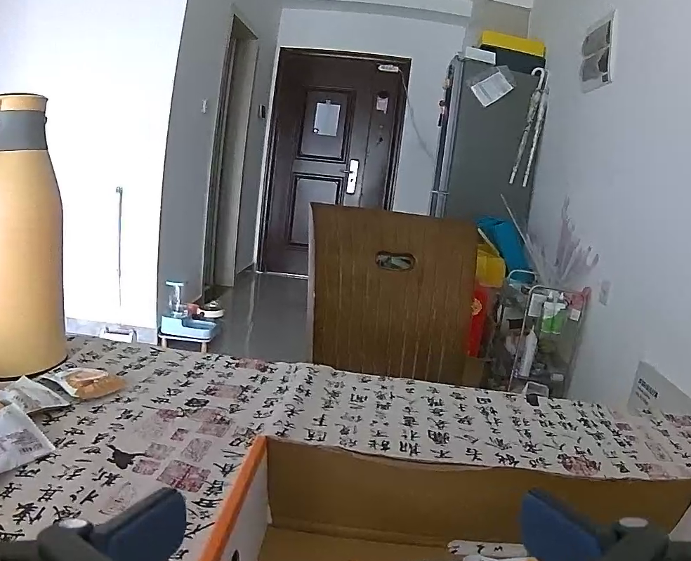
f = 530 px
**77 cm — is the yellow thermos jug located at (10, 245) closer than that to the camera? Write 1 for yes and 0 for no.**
1

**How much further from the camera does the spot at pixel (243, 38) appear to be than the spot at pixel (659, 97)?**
218.9 cm behind.

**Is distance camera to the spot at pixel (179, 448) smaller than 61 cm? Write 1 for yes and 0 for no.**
1

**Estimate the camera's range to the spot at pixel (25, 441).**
Approximately 34.9 cm.

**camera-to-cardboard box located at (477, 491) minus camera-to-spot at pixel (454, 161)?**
Depth difference is -260.1 cm.

